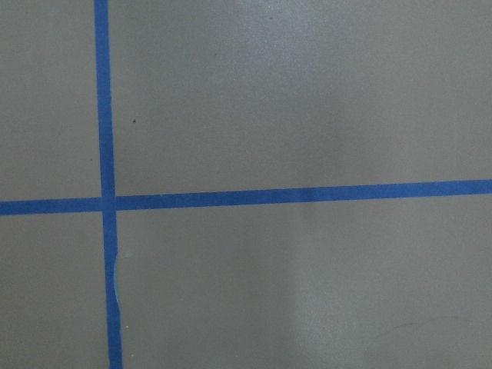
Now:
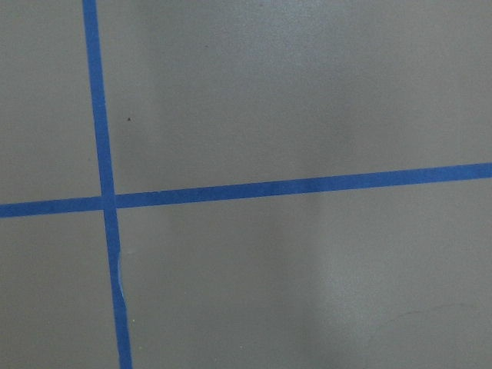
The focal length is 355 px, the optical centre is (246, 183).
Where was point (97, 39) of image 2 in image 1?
[106, 41]
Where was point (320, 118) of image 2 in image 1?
[323, 129]
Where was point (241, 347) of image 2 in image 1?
[237, 357]
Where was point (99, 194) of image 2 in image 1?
[99, 195]
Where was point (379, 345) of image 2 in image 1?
[374, 357]
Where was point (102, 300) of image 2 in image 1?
[95, 305]
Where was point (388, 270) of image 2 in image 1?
[385, 281]
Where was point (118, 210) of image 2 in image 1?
[117, 212]
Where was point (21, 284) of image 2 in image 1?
[10, 286]
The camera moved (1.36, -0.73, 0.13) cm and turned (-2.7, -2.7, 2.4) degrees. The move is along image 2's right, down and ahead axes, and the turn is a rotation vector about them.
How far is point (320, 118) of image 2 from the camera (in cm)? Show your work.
Same point in image 1: (323, 129)
Lens distortion: small
With the camera's turn undone = (323, 129) rotated by (2.7, 2.7, -2.4) degrees = (339, 107)
Parallax in x = 339 - 320 = 19 px
Pixels from centre = 339 - 246 = 93 px
Depth = (focal length * move right - pixels from centre * move ahead) / parallax = (355 * 1.36 - 93 * 0.13) / 19 = (482.8 - 12.09) / 19 = 470.71 / 19 = 24.8 cm
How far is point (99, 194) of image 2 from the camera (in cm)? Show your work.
Same point in image 1: (99, 195)
Lens distortion: small
With the camera's turn undone = (99, 195) rotated by (2.7, 2.7, -2.4) degrees = (119, 184)
Parallax in x = 119 - 99 = 20 px
Pixels from centre = 119 - 246 = -127 px
Depth = (focal length * move right - pixels from centre * move ahead) / parallax = (355 * 1.36 - (-127) * 0.13) / 20 = (482.8 - (-16.51)) / 20 = 499.31 / 20 = 25.0 cm
